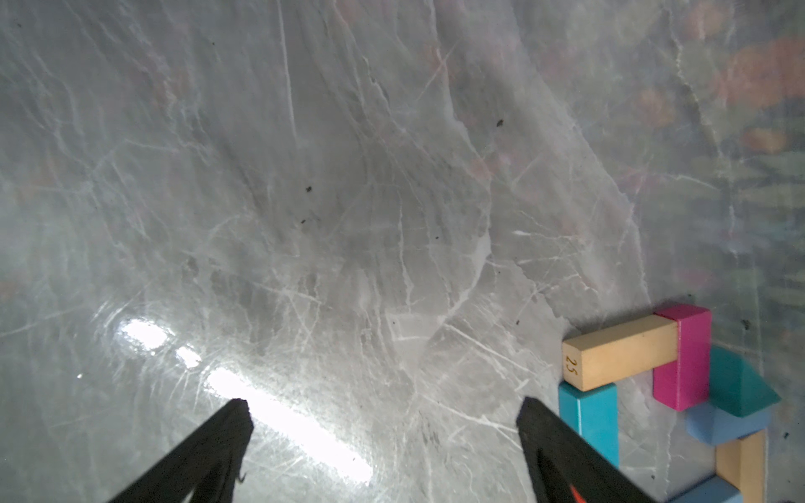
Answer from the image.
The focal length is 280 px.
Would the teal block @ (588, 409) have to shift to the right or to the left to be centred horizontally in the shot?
left
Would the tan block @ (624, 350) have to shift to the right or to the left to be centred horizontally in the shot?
left
